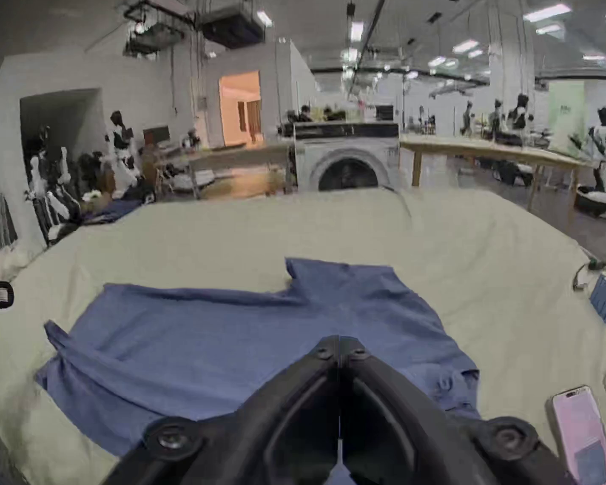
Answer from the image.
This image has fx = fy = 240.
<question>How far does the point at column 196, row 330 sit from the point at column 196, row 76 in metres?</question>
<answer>About 6.74 m, straight-line.</answer>
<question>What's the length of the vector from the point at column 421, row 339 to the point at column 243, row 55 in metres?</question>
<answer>~6.98 m</answer>
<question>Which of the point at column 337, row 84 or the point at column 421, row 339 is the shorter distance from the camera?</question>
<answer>The point at column 421, row 339 is closer to the camera.</answer>
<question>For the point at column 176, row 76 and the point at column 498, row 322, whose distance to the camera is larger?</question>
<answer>That would be the point at column 176, row 76.</answer>
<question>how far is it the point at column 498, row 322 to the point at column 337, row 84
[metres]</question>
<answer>My estimate is 8.50 m.</answer>
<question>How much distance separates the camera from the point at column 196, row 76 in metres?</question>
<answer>4.84 m.</answer>
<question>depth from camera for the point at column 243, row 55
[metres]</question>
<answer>The point at column 243, row 55 sits about 4.91 m away.</answer>
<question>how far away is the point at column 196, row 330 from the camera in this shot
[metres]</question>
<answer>I'd say 0.34 m.</answer>
